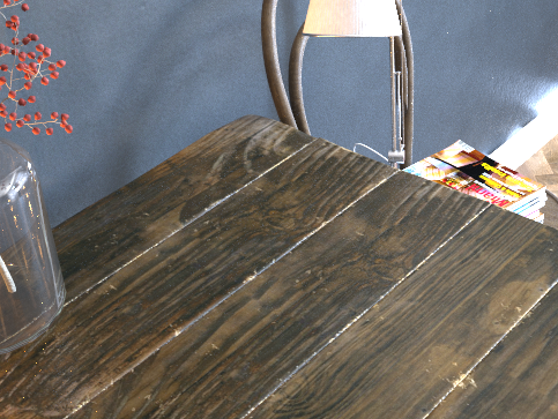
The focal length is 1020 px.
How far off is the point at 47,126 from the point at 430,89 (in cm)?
110

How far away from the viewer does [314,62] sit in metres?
2.04

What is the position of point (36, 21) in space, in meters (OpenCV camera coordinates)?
(-0.36, -0.28, 1.51)

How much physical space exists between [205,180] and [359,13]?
503mm

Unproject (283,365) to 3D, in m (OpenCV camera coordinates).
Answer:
(0.01, 0.18, 1.22)

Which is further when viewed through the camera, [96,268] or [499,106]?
[499,106]

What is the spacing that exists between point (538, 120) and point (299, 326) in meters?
1.79

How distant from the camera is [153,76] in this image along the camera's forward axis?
172cm

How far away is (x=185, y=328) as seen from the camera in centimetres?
129

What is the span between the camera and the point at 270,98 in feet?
6.48

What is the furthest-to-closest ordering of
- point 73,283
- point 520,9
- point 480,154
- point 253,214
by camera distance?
1. point 520,9
2. point 480,154
3. point 253,214
4. point 73,283

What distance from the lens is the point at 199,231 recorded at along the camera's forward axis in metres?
1.45

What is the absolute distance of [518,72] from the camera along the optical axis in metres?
2.72

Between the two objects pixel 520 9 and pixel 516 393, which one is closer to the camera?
pixel 516 393

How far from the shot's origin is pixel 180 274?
1379 mm

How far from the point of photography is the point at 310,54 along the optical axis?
6.62 ft

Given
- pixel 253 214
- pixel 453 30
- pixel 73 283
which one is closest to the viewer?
pixel 73 283

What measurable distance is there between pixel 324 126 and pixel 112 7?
0.66m

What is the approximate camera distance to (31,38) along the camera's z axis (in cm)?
112

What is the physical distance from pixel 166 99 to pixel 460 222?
1.97 ft

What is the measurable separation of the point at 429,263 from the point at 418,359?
0.18 m

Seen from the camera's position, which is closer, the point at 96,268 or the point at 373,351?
the point at 373,351

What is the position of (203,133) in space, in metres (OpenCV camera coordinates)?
(-0.14, -0.14, 1.86)
